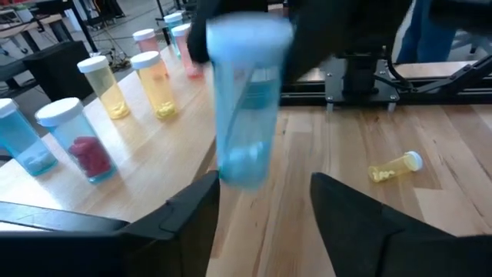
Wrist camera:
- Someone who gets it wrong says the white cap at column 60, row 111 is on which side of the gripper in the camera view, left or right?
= right
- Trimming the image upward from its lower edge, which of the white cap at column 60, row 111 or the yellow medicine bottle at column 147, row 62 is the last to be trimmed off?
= the yellow medicine bottle
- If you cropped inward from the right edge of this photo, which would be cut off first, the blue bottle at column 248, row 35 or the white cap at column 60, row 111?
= the blue bottle
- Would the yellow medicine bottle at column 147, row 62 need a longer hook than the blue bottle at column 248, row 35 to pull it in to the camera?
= yes
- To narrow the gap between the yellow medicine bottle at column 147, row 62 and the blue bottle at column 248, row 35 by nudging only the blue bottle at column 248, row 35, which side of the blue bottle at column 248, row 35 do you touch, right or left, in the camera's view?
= right
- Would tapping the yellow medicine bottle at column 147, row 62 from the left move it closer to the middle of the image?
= yes
